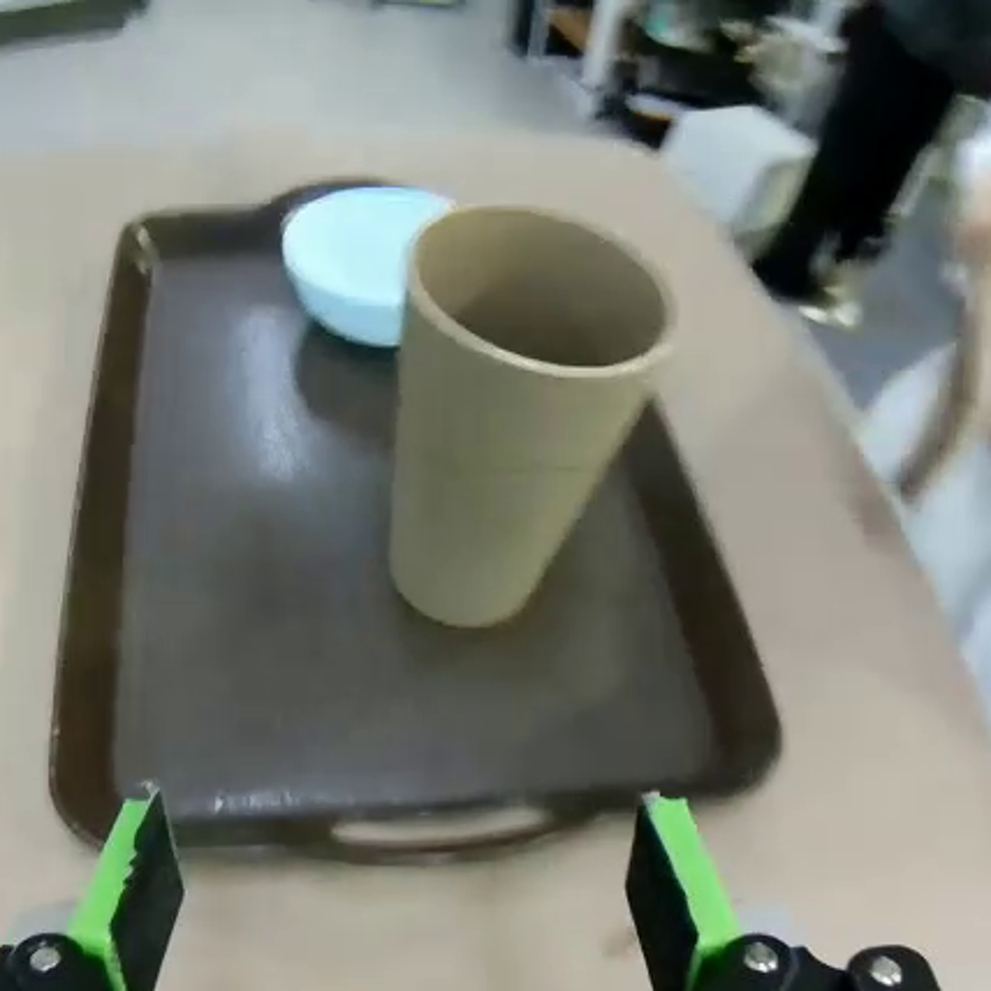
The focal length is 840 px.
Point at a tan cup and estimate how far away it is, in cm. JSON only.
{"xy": [522, 415], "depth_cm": 23.6}
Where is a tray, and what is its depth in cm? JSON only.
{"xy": [244, 600], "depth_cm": 35.6}
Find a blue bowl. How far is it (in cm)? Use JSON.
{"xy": [362, 258], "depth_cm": 43.7}
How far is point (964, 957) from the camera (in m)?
0.288
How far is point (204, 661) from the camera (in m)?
0.339
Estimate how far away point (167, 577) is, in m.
0.360
